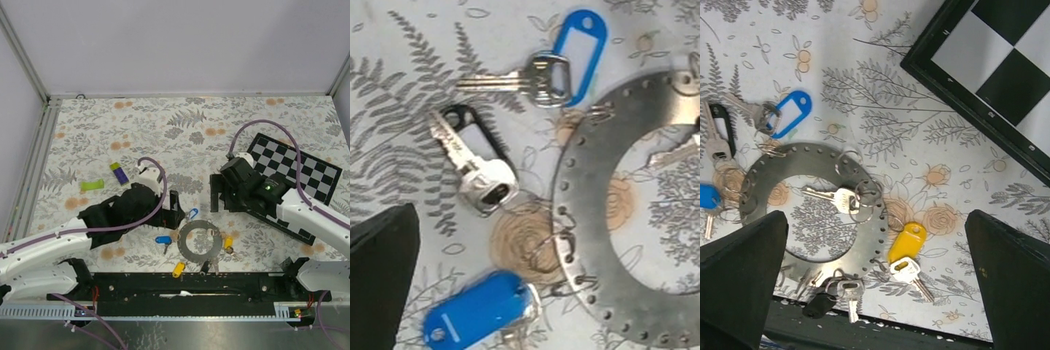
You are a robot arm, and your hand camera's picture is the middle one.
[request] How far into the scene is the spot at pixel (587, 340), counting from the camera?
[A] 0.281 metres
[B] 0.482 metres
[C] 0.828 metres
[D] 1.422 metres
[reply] A
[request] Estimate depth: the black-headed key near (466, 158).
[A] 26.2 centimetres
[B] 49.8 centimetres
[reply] A
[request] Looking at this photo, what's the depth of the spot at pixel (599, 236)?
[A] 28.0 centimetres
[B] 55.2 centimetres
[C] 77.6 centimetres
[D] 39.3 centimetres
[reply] A
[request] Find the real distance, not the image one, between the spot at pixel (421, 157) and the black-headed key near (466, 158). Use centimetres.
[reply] 1.9 centimetres
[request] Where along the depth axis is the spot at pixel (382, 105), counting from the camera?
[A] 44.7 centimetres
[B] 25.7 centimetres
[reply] B
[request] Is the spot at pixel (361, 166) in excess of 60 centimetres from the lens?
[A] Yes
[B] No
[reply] B
